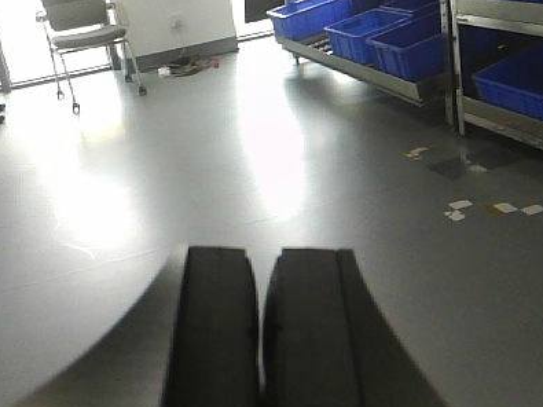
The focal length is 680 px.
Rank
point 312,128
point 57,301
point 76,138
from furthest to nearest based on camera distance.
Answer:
point 76,138, point 312,128, point 57,301

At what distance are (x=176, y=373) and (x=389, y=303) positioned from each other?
1.76 metres

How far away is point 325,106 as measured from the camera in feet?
11.41

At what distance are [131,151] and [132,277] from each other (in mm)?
1257

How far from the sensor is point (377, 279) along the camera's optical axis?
1908mm

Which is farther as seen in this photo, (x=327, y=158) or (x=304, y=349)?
(x=327, y=158)

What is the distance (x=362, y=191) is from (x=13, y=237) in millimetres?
1304

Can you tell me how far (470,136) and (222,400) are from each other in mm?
2828

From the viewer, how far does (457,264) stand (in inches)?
75.55

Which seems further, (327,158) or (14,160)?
(14,160)

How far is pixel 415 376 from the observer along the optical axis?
87 millimetres

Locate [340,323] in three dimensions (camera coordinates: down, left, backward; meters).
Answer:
(0.016, -0.009, -0.094)

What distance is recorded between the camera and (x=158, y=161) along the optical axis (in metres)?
3.06

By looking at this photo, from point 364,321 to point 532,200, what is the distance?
2.26m

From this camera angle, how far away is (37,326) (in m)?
1.93

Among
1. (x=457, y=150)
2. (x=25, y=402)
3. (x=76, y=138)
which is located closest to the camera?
(x=25, y=402)

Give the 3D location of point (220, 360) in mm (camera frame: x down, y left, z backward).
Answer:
(20, 7, -88)

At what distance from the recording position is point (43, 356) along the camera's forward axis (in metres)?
1.79

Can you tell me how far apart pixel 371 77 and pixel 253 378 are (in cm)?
317.0

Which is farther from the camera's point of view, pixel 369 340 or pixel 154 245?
pixel 154 245

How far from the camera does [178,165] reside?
9.785ft

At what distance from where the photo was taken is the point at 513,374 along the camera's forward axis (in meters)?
1.50

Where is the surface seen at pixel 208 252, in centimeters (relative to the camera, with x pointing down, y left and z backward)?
(0.8, 1.0, -11.2)
